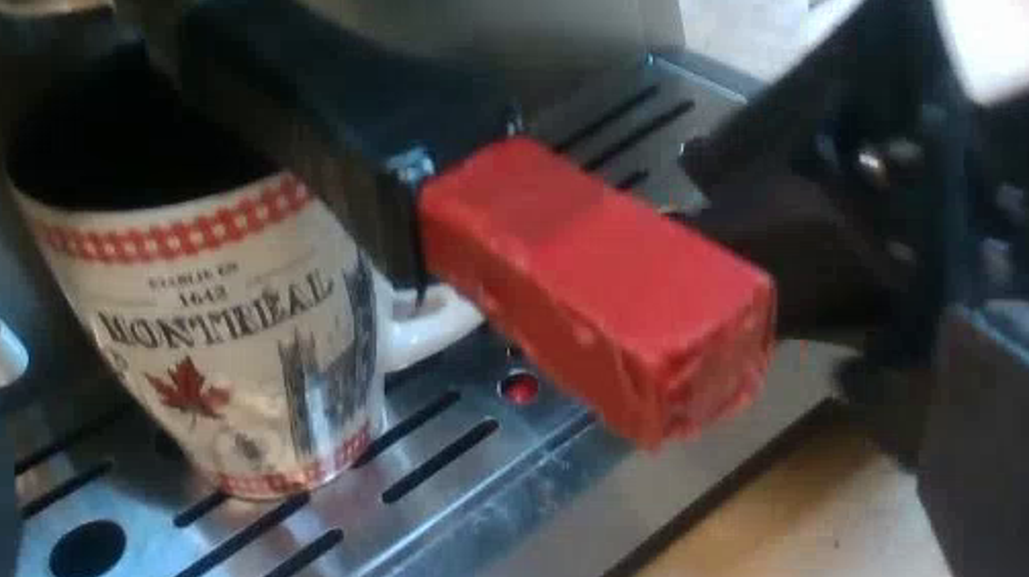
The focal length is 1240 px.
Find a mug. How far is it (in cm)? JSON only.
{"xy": [224, 293], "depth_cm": 25.5}
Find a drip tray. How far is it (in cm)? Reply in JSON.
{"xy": [491, 490], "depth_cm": 30.0}
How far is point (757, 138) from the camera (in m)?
0.253
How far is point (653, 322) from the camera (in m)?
0.143
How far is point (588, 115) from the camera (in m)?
0.419
